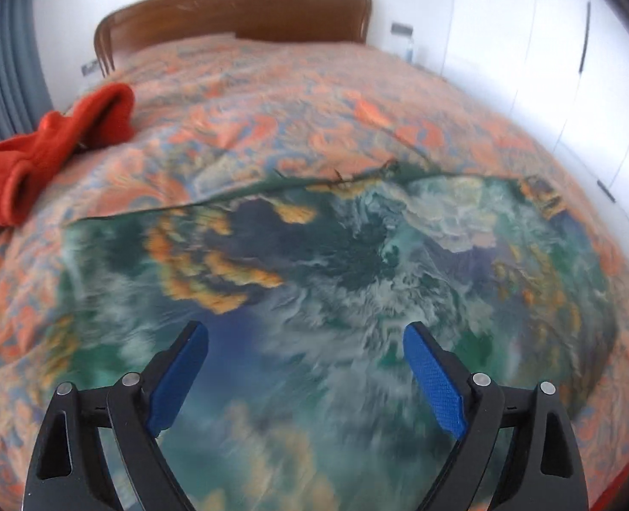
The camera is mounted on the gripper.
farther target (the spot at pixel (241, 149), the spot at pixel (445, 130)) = spot at pixel (445, 130)
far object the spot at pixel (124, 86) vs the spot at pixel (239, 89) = spot at pixel (239, 89)
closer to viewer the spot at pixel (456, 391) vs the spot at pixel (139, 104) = spot at pixel (456, 391)
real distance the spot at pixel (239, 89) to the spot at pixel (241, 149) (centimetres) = 37.3
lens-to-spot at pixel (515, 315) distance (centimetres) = 14.3
